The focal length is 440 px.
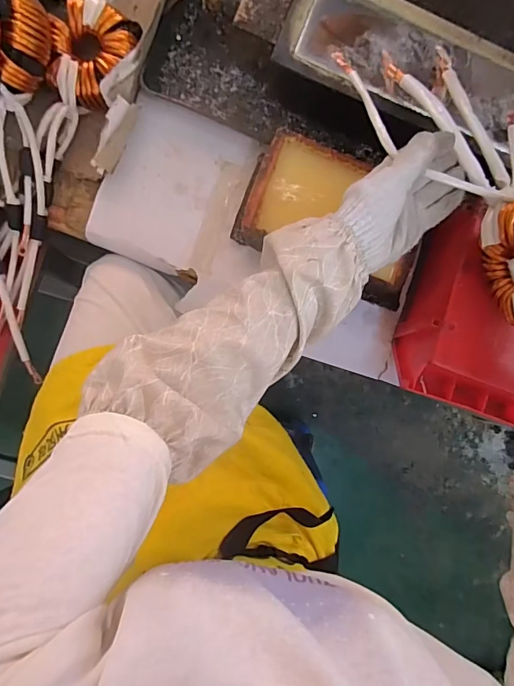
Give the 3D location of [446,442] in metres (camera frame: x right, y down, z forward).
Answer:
(0.634, 0.329, 1.390)

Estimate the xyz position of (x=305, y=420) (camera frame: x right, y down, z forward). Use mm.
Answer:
(161, 242, 1355)

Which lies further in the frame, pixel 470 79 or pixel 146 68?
pixel 146 68

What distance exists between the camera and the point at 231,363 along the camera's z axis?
1.096 feet

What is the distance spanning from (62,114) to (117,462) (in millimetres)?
474

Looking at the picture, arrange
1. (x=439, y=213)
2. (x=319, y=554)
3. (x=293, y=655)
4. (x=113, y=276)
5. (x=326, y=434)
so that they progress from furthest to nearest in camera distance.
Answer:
(x=326, y=434), (x=113, y=276), (x=319, y=554), (x=439, y=213), (x=293, y=655)

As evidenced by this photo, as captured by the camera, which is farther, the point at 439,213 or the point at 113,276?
the point at 113,276

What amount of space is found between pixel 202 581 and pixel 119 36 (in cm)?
59.9

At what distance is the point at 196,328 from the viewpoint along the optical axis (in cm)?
33.3

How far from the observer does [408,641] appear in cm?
26.1

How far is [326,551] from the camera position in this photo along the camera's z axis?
511 mm

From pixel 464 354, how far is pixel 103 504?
37.4cm

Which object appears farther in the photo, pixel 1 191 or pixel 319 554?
pixel 1 191

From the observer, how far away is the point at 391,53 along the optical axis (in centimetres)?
50.7

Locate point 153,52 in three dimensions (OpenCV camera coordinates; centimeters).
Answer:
(-12.6, -36.8, 57.2)

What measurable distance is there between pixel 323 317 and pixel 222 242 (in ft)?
0.754

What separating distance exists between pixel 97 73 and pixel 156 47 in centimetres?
8.7

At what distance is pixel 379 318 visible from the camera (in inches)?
22.23

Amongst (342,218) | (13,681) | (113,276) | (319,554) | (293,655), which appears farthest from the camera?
(113,276)

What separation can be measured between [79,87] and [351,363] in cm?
47.2

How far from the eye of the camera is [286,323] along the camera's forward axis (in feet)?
1.157

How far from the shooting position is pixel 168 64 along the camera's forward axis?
22.63 inches

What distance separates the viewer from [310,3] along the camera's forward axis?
504 millimetres
